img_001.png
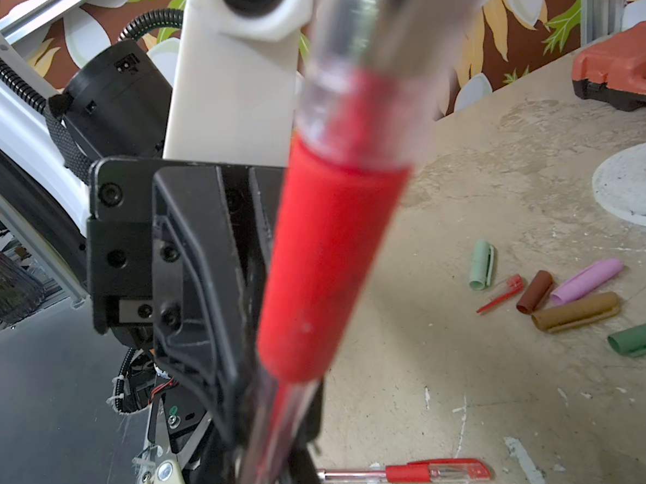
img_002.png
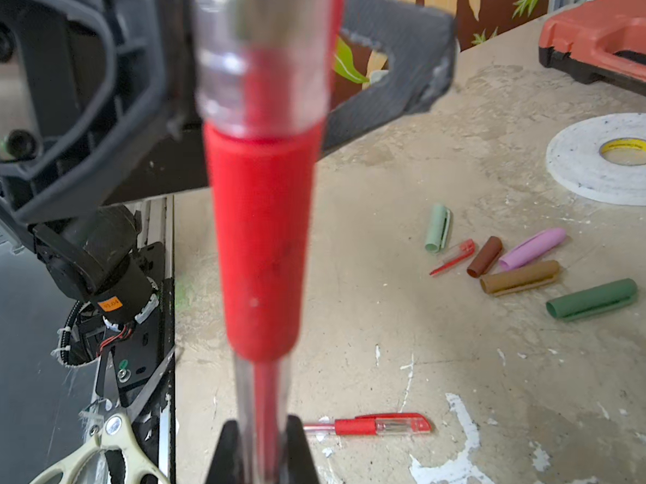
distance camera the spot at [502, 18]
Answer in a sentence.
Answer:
The distance between the lens and the spot at [502, 18] is 0.688 meters.
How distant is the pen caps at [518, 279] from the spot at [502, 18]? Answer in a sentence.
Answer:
As the crow flies, the spot at [502, 18] to the pen caps at [518, 279] is 0.541 meters.
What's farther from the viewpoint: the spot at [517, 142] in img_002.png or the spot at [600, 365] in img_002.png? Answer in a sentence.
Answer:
Comparing how far the spot at [517, 142] in img_002.png and the spot at [600, 365] in img_002.png are from the camera, the farther is the spot at [517, 142] in img_002.png.
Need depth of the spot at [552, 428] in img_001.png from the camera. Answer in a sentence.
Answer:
The distance from the camera to the spot at [552, 428] in img_001.png is 0.283 meters.
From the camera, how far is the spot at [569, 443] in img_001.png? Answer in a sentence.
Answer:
The photo places the spot at [569, 443] in img_001.png at a depth of 0.275 meters.
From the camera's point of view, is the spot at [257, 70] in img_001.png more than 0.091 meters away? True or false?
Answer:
true
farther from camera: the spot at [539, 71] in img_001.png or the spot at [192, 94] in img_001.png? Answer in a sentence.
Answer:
In terms of distance to the camera, between the spot at [539, 71] in img_001.png and the spot at [192, 94] in img_001.png the larger belongs to the spot at [539, 71] in img_001.png.
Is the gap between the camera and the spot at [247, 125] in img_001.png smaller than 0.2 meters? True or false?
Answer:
true
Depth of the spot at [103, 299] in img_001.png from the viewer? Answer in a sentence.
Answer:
The distance from the camera to the spot at [103, 299] in img_001.png comes out to 0.128 meters.
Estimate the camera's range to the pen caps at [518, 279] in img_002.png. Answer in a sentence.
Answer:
Measured from the camera, the pen caps at [518, 279] in img_002.png is 0.335 meters away.
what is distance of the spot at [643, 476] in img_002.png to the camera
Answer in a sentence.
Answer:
The distance between the lens and the spot at [643, 476] in img_002.png is 0.248 meters.
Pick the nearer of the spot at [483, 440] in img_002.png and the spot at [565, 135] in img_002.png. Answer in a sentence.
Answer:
In the depth comparison of the spot at [483, 440] in img_002.png and the spot at [565, 135] in img_002.png, the closer one is the spot at [483, 440] in img_002.png.
